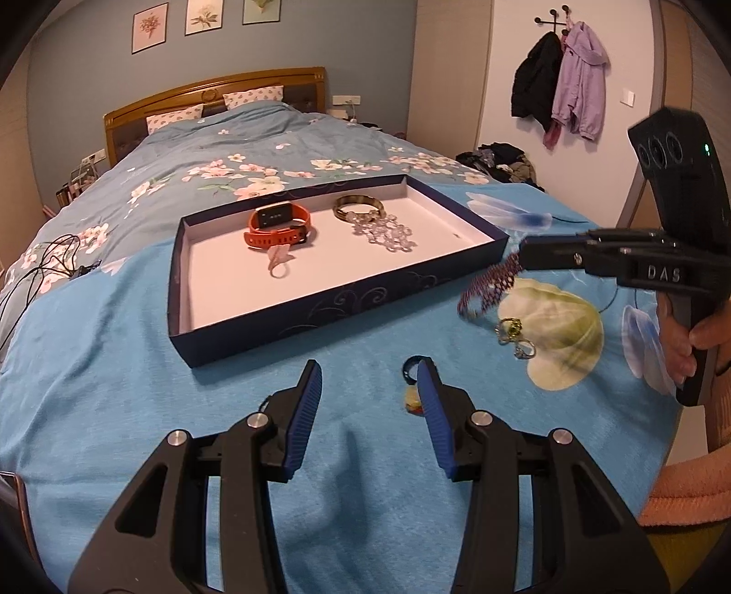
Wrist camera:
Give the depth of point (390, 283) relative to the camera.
Approx. 20.0 cm.
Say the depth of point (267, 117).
Approx. 141.8 cm.
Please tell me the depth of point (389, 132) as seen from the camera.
Approx. 237.2 cm.
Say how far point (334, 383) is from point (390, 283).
Approx. 8.1 cm.
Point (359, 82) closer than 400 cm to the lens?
Yes.
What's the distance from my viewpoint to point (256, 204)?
Approx. 29.0 cm.
